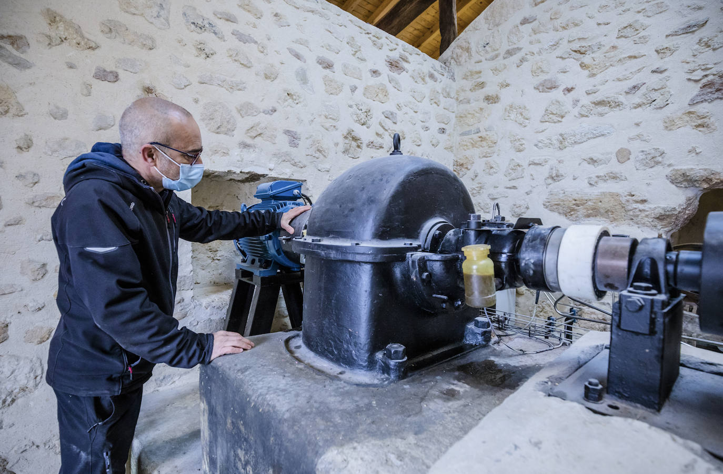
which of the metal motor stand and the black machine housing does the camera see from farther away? The metal motor stand.
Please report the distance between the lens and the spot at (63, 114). Around 6.9 feet.
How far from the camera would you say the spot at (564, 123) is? Around 10.7 feet.
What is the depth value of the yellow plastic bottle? Around 3.9 feet.
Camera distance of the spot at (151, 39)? Around 7.8 feet.
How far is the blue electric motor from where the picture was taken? Around 7.3 feet.
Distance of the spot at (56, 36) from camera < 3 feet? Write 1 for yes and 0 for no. 0
